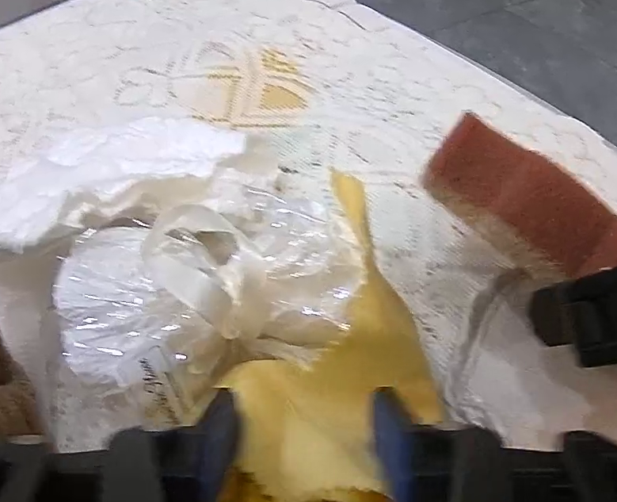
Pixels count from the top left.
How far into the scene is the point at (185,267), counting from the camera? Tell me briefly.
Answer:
The distance between the lens and the point at (185,267) is 17.8 centimetres.
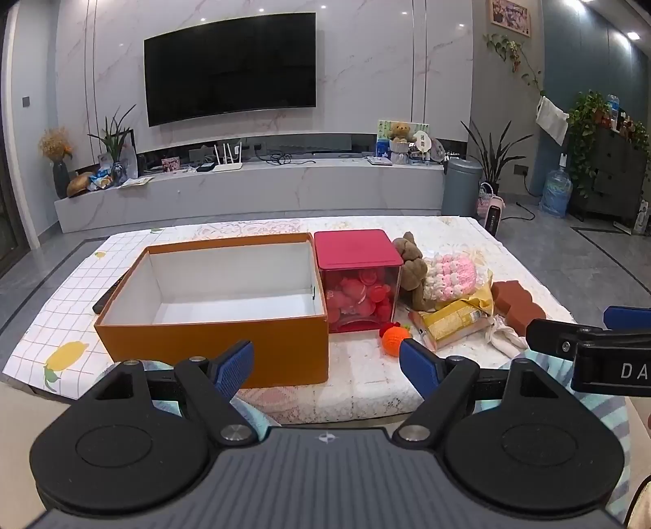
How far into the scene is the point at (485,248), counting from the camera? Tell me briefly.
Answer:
The distance between the lens and the point at (485,248) is 69.0 centimetres.
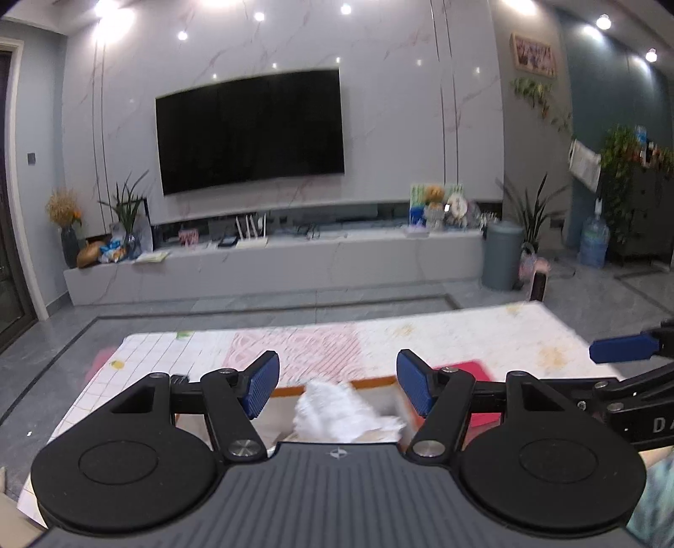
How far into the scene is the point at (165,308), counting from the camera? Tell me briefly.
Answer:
The distance between the lens and the point at (165,308) is 178.2 centimetres.
